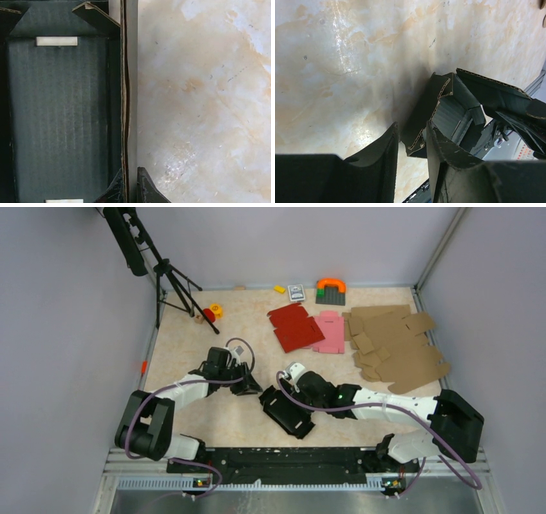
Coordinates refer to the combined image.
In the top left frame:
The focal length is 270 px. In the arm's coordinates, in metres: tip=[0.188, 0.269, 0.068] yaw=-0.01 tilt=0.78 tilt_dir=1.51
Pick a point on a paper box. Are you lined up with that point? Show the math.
Paper box: pixel (55, 116)
Where the gripper would land if lowered vertically: (132, 156)
Error right in the picture ~ -0.057 m
Error up in the picture ~ 0.031 m
Picture right, in the arm's axes = (cos(yaw), sin(yaw)) = (cos(-0.01), sin(-0.01)) = (1.000, -0.010)
Picture up, in the arm's axes = (-sin(yaw), cos(yaw)) = (0.010, 1.000)
Move = error right * picture right + error up * picture up = -0.057 * (1.000, -0.010) + 0.031 * (0.010, 1.000) = (-0.057, 0.032) m
Target = tip + move = (0.188, 0.269) + (-0.057, 0.032) = (0.131, 0.301) m
Length of the move = sqrt((-0.057)**2 + 0.032**2) = 0.065 m
Lined up (within 0.02 m)? 0.065 >= 0.02, so no
